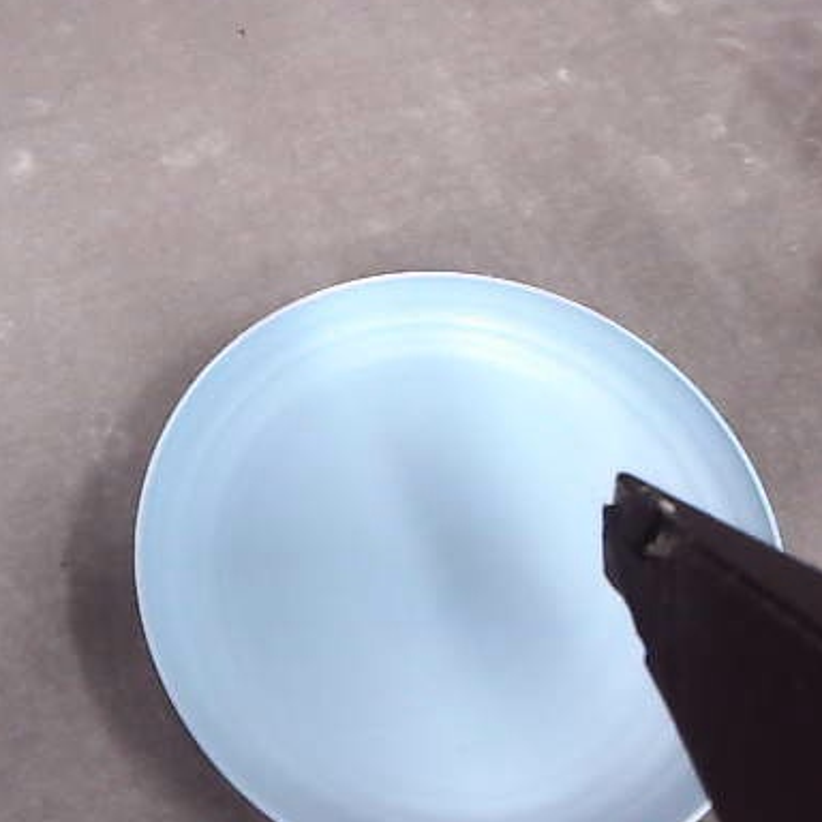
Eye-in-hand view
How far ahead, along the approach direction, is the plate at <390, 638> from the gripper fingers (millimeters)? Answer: Around 143 millimeters
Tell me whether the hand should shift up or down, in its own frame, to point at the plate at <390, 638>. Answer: Down
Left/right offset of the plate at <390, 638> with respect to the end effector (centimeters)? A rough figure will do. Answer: Right: 4 centimeters
